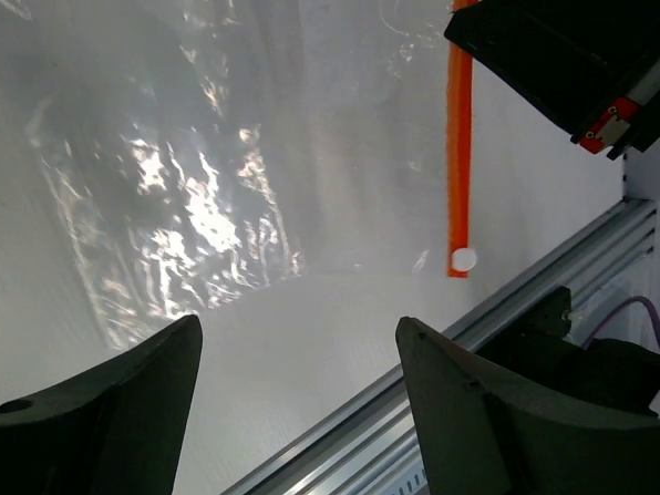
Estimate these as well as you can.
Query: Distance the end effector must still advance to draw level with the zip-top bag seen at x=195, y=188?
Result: Along where the gripper points, the separation between its tips and the zip-top bag seen at x=195, y=188 is 13 cm.
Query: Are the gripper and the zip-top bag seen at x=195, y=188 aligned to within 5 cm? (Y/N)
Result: N
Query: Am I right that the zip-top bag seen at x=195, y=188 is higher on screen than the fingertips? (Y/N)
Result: Y.
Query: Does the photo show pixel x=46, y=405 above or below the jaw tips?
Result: In the photo, pixel x=46, y=405 is below the jaw tips.
